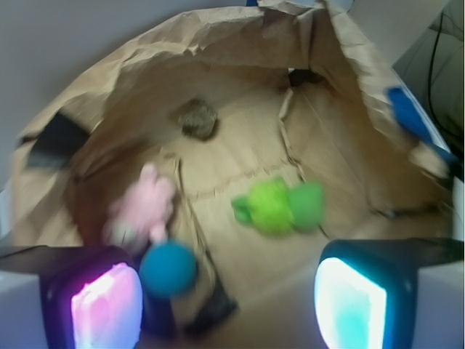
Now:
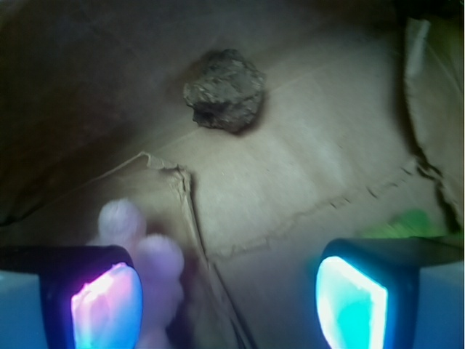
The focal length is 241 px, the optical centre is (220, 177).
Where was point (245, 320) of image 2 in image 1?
[201, 227]
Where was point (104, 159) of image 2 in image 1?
[134, 149]
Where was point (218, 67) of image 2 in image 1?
[195, 108]
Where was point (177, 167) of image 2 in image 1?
[173, 154]
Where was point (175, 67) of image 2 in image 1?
[174, 106]
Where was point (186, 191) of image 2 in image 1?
[176, 166]
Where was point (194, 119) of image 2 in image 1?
[182, 132]
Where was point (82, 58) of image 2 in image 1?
[134, 102]
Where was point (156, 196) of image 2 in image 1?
[161, 168]
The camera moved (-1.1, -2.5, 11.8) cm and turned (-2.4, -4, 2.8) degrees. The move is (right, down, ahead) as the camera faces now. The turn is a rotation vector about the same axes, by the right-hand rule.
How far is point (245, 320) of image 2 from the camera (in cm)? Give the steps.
Match in image 1: (201, 227)
Lens distortion: small
Corrected for the turn = (201, 227) rotated by (2.4, 4, -2.8) degrees = (220, 217)
Disparity in y = 217 - 320 = -103 px
Pixels from centre = 217 - 177 = 40 px
Depth = (focal length · move down - pixels from centre · move ahead) / disparity = (241 · (-2.5) - 40 · 11.8) / (-103) = (-602.5 - 472) / (-103) = -1074.5 / (-103) = 10.4 cm
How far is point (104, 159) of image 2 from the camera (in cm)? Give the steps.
Match in image 1: (134, 149)
Lens distortion: small
Corrected for the turn = (134, 149) rotated by (2.4, 4, -2.8) degrees = (151, 143)
Disparity in x = 151 - 104 = 47 px
Pixels from centre = 151 - 220 = -69 px
Depth = (focal length · move right - pixels from centre · move ahead) / disparity = (241 · (-1.1) - (-69) · 11.8) / 47 = (-265.1 - (-814.2)) / 47 = 549.1 / 47 = 11.7 cm
